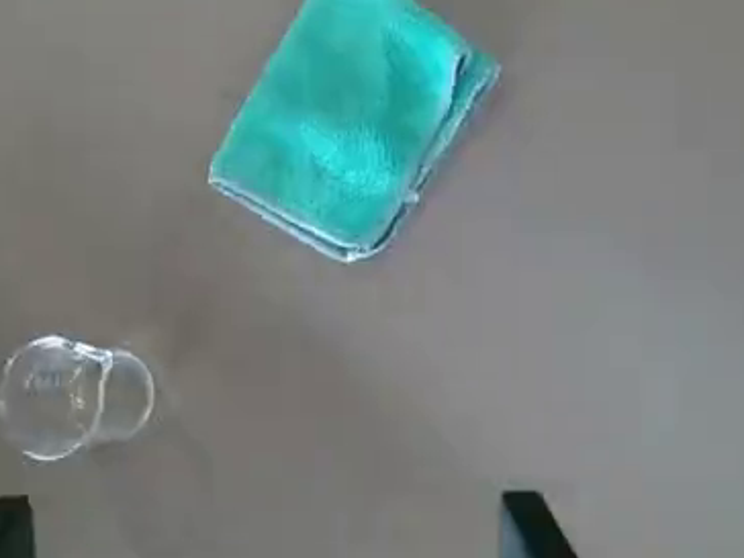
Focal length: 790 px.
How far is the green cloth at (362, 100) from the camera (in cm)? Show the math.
Actual size ≈ 14.6 cm
Edges: (285, 228), (420, 6)
Size in the image = √((420 − 285)² + (228 − 6)²) = 260 px
Distance = focal length × actual size ÷ size in the image = 790 × 14.6 ÷ 260 = 44.4 cm
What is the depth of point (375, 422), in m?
0.428
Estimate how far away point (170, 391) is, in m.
0.455
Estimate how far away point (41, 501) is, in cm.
45.9
